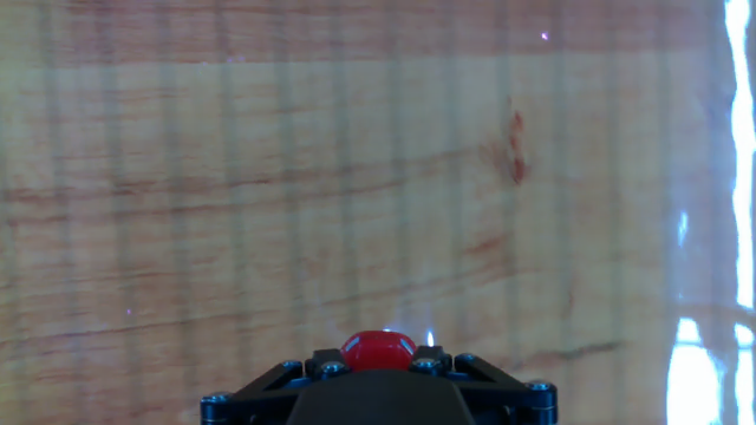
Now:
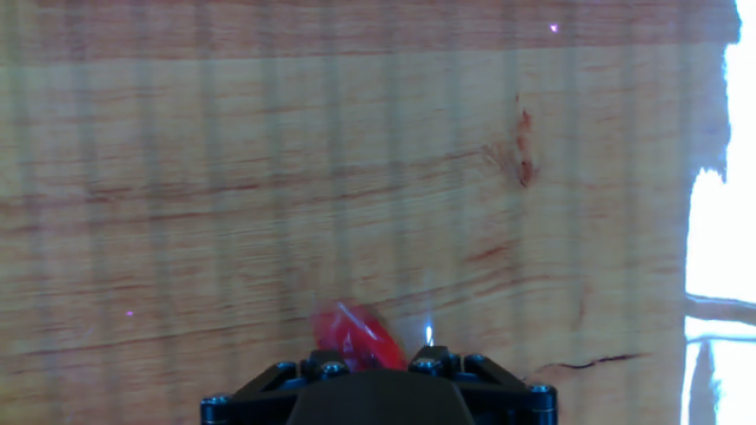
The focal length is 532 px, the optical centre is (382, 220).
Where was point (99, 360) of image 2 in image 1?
[122, 342]
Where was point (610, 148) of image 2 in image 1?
[596, 148]
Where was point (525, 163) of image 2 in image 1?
[517, 161]
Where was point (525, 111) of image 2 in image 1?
[517, 113]
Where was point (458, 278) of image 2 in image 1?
[456, 267]
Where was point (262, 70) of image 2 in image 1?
[276, 74]
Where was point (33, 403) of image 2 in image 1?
[58, 382]
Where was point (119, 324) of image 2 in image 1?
[141, 308]
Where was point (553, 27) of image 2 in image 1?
[543, 35]
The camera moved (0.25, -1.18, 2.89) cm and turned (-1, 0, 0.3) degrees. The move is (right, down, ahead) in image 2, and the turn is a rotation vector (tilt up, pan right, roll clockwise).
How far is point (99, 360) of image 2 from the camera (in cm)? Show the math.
In image 1: (122, 342)
Lens distortion: small
Without the rotation = (122, 342) rotated by (1, 0, -0.3) degrees = (124, 334)
Shift in y = 334 - 360 = -26 px
Pixels from centre = 334 - 220 = 114 px
Depth = (focal length * move down - pixels from centre * move ahead) / shift = (532 * (-1.18) - 114 * 2.89) / (-26) = (-627.76 - 329.46) / (-26) = -957.22 / (-26) = 36.8 cm
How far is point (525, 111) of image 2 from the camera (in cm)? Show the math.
In image 1: (517, 113)
Lens distortion: small
Without the rotation = (517, 113) rotated by (1, 0, -0.3) degrees = (517, 103)
Shift in x = 517 - 525 = -8 px, too small to triangulate
Estimated depth ≈ 36.6 cm
